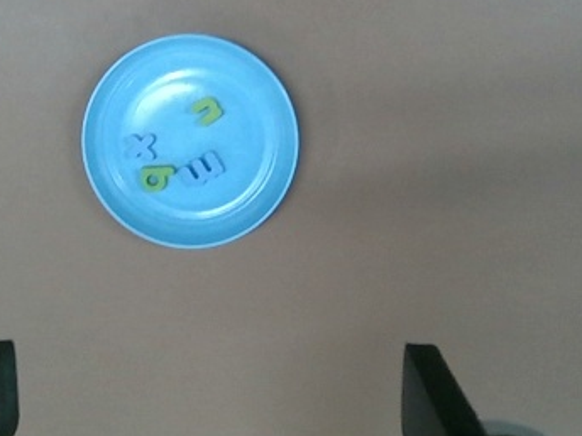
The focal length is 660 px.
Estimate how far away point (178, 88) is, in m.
0.618
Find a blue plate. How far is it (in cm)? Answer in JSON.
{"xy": [190, 125], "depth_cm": 62.3}
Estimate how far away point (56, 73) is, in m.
0.619
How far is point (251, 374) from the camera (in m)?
0.662
